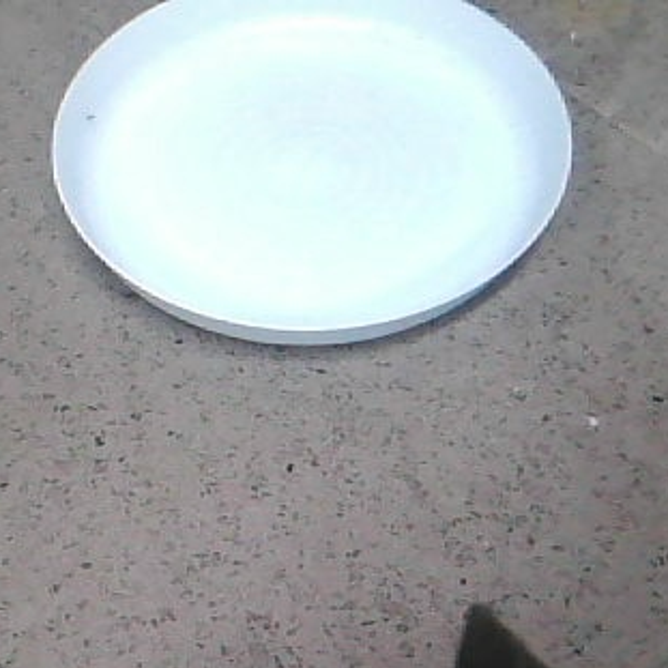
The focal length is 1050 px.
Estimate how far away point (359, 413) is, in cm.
33.6
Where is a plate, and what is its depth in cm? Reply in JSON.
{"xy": [297, 170], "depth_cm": 39.0}
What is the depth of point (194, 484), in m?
0.326
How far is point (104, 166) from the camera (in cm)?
39.2
